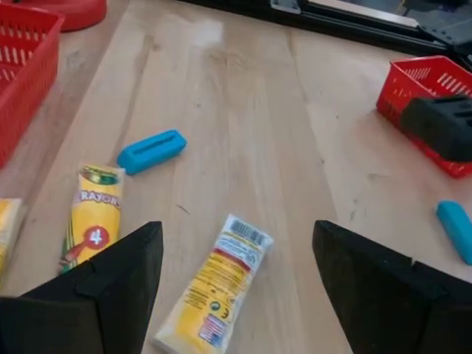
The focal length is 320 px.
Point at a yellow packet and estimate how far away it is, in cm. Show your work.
Position in the image: (220, 280)
Opposite edges: (192, 278), (240, 307)
Span in the image = sqrt((240 - 192)**2 + (307 - 278)**2) = 56 px
Physical span ~ 3.3 cm
Depth = focal length * physical span / span in the image = 320 * 3.3 / 56 = 18.9 cm
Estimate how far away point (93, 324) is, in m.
0.057
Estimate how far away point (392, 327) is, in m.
0.069
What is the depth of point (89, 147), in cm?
26.4
